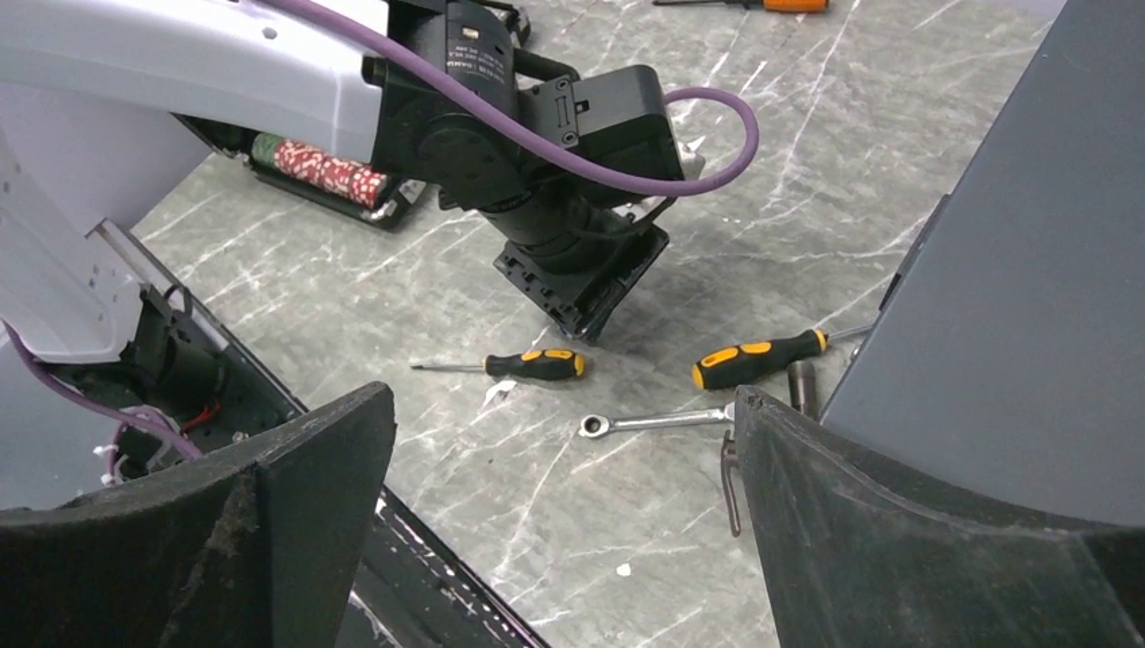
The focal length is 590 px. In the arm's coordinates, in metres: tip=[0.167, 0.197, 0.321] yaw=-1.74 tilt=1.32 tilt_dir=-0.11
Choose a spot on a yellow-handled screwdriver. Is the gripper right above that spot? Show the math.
Yellow-handled screwdriver: pixel (550, 365)
Spot straight below the gripper: (670, 527)
Offset right in the image ≈ -0.087 m
Offset up in the image ≈ 0.124 m
Image right, in the arm's axes = (cos(yaw), sin(yaw)) = (cos(-1.74), sin(-1.74)) = (-0.168, -0.986)
Image up, in the arm's axes = (-sin(yaw), cos(yaw)) = (0.986, -0.168)
Move = offset right * image right + offset up * image up = -0.087 * (-0.168, -0.986) + 0.124 * (0.986, -0.168) = (0.137, 0.065) m
Goal = tip + move = (0.167, 0.197) + (0.137, 0.065) = (0.304, 0.262) m
Distance to move = sqrt(0.137^2 + 0.065^2) = 0.152 m
Lined up (within 0.02 m)? 0.152 >= 0.02, so no
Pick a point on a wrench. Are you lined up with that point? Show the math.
Wrench: pixel (598, 425)
Spot straight below the gripper: (670, 527)
Offset right in the image ≈ -0.052 m
Offset up in the image ≈ 0.078 m
Image right, in the arm's axes = (cos(yaw), sin(yaw)) = (cos(-1.74), sin(-1.74)) = (-0.168, -0.986)
Image up, in the arm's axes = (-sin(yaw), cos(yaw)) = (0.986, -0.168)
Move = offset right * image right + offset up * image up = -0.052 * (-0.168, -0.986) + 0.078 * (0.986, -0.168) = (0.086, 0.038) m
Goal = tip + move = (0.167, 0.197) + (0.086, 0.038) = (0.253, 0.235) m
Distance to move = sqrt(0.086^2 + 0.038^2) = 0.094 m
Lined up (within 0.02 m)? 0.094 >= 0.02, so no
